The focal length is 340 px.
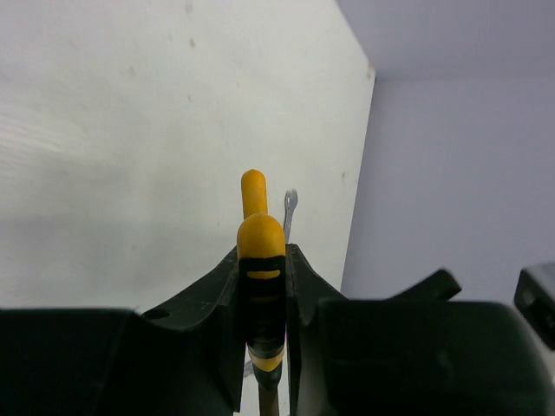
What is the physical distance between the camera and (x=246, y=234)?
11.4cm

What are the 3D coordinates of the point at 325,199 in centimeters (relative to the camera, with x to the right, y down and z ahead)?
(8.2, -2.3, 60.8)

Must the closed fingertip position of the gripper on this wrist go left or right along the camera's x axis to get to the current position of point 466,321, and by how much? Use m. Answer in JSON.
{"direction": "right", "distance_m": 0.024}

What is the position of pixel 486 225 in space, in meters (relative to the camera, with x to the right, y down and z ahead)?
(0.415, 0.027, 0.677)

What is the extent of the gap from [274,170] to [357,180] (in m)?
0.357

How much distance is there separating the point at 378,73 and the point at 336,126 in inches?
9.69

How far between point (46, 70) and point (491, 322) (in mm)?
251

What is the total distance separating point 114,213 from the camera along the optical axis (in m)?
0.253

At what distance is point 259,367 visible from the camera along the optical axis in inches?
5.00

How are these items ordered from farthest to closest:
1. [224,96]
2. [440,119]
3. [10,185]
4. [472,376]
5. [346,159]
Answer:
[440,119]
[346,159]
[224,96]
[10,185]
[472,376]

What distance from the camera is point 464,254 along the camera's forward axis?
0.690m

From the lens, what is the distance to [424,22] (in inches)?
21.59

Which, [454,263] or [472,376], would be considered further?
[454,263]

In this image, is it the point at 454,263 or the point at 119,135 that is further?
the point at 454,263

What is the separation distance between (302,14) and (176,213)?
321 millimetres

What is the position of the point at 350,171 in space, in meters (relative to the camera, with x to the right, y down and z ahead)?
(0.147, -0.086, 0.705)

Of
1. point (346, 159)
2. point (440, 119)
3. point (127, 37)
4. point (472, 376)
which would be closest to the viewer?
point (472, 376)

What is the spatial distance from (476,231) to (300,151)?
434 millimetres

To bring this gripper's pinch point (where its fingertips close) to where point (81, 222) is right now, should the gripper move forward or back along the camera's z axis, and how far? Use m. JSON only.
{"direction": "forward", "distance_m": 0.083}

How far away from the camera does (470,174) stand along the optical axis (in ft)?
2.287

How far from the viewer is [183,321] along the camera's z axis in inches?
2.57

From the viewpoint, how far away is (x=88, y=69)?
221mm

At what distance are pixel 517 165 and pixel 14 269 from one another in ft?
2.587

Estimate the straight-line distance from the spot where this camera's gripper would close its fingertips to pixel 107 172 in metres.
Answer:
0.158

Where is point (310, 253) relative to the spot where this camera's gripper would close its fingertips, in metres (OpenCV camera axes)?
(0.057, 0.054, 0.430)

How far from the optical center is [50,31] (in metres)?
0.200

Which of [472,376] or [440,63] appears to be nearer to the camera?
[472,376]
